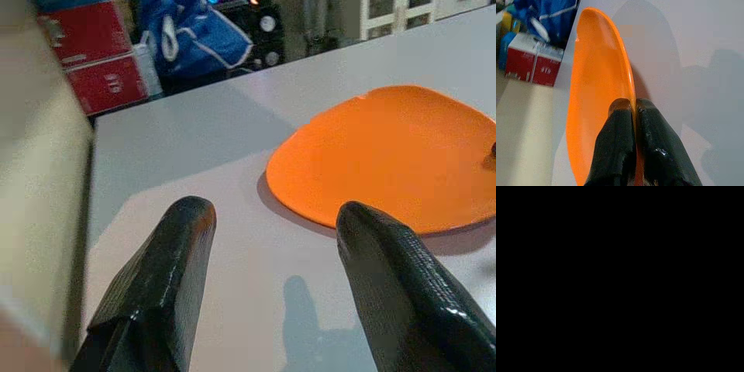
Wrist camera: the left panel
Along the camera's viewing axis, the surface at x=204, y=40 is 815 mm out.
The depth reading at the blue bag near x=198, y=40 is 806 mm.
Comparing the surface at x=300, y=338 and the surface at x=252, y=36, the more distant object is the surface at x=252, y=36.
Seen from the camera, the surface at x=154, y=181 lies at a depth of 415 mm.
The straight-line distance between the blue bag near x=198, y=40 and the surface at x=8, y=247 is 700 mm.
